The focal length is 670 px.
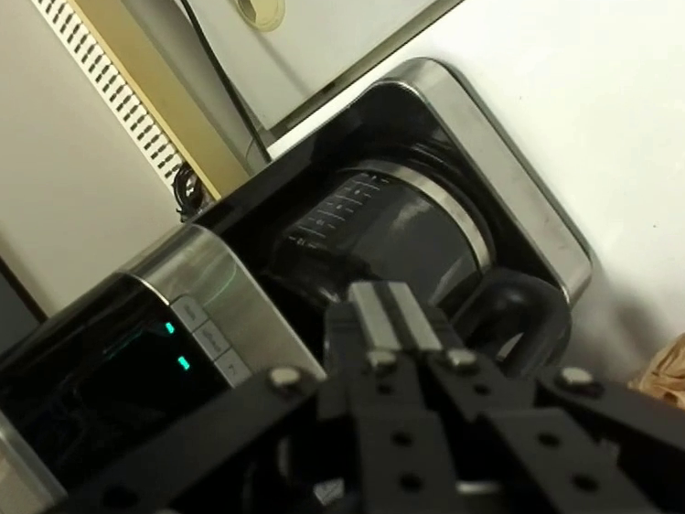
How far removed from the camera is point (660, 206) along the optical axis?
43.7cm

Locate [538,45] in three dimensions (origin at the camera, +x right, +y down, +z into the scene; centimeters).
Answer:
(11.7, -12.8, 42.5)

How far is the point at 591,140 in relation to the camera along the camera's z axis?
1.438ft

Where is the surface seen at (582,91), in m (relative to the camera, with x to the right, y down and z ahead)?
(0.143, -0.100, 0.426)

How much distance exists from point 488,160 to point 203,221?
0.614ft

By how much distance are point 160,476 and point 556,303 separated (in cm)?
35.3

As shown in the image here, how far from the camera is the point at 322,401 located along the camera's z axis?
0.122 m

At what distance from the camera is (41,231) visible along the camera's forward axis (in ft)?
2.083

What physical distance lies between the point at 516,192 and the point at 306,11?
359mm

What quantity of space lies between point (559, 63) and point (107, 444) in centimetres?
33.7

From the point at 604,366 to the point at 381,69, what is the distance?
10.65 inches

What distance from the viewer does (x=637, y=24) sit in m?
0.394

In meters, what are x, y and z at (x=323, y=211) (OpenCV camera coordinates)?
(-0.012, -0.027, 0.403)

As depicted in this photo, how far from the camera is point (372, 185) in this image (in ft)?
1.378

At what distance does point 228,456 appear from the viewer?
0.321 ft

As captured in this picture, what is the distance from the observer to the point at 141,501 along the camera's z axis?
88 millimetres

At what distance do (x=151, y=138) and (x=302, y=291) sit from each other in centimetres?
40.3

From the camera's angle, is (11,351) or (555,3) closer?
(11,351)

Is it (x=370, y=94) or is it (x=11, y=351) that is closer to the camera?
(x=11, y=351)

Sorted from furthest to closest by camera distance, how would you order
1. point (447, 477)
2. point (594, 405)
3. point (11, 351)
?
point (11, 351)
point (594, 405)
point (447, 477)

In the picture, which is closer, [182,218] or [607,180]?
[607,180]

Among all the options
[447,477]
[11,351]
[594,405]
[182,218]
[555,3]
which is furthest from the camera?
[182,218]

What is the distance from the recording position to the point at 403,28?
2.130 ft
